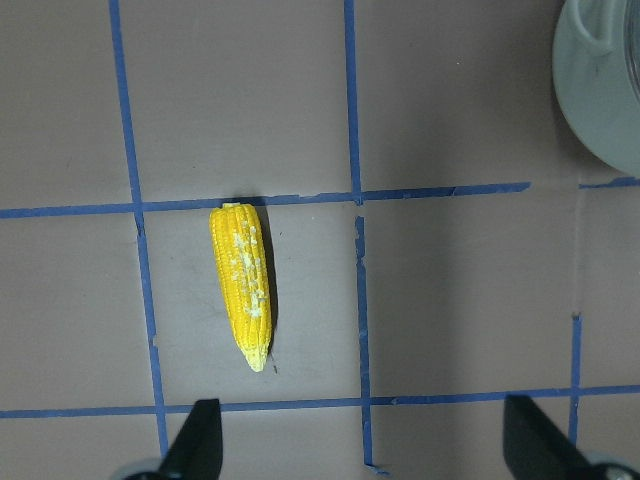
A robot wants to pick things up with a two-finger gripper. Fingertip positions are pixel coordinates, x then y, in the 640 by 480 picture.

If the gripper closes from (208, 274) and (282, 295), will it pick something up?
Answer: Yes

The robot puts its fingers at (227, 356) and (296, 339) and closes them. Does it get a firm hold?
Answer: No

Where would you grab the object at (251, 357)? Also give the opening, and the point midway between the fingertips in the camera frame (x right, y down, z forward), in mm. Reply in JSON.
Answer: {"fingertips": [[216, 292], [279, 284]], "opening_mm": 70, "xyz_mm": [-85, 55, 512]}

